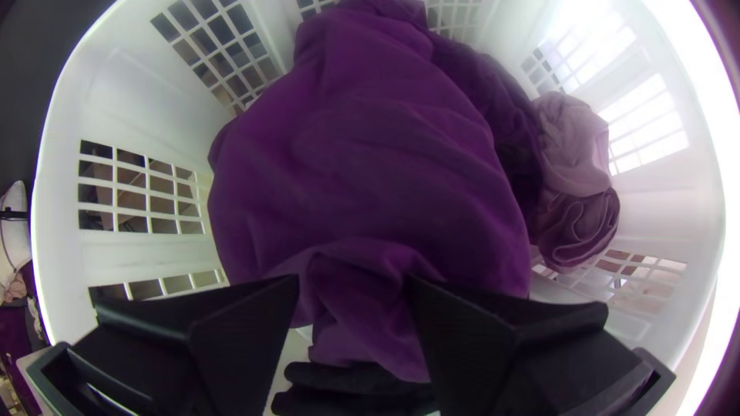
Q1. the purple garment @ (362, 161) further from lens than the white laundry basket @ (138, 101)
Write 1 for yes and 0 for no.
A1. 0

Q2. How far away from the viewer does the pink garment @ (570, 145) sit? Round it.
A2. 0.20 meters.

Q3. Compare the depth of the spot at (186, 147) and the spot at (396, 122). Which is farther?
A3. The spot at (186, 147).

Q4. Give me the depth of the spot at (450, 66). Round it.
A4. 0.25 meters.

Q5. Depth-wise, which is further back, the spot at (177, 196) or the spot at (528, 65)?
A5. The spot at (528, 65).

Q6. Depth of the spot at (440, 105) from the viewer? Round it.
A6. 0.16 meters.

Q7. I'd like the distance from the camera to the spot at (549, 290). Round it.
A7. 0.20 meters.

